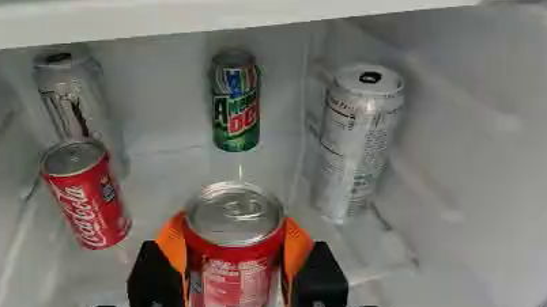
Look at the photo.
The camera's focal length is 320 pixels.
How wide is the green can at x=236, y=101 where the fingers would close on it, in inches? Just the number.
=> 2.4
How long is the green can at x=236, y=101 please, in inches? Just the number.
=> 5.3
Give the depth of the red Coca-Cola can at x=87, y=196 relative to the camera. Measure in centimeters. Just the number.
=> 29.2
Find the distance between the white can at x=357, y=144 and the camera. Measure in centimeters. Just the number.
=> 29.2
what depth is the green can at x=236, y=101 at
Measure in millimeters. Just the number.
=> 420
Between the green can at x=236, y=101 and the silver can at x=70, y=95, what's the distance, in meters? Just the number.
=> 0.193
